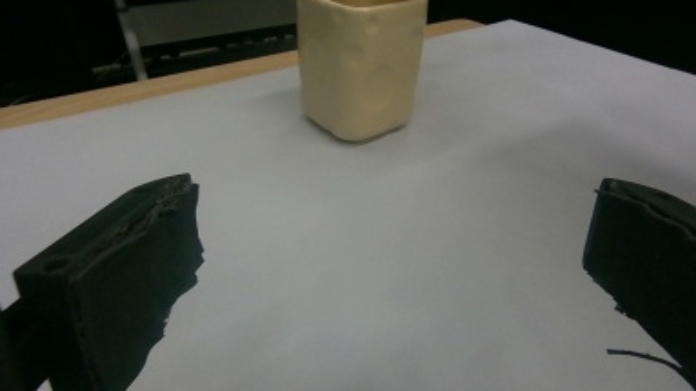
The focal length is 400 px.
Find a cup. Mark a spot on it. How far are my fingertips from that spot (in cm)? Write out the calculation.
Where the fingertips would meet: at (388, 203), depth ≈ 11.4 cm
Cup: at (360, 17), depth ≈ 27.0 cm
Ahead = object depth - fingertip depth = 27.0 - 11.4 = 15.6 cm
Right of the fingertips ≈ -0.5 cm
Down from the fingertips ≈ -11.7 cm
Distance = √(ahead² + right² + down²) = √(15.6² + (-0.5)² + (-11.7)²) = 19.5 cm
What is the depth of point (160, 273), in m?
0.072
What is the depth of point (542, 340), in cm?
19.7
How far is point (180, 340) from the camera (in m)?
0.189
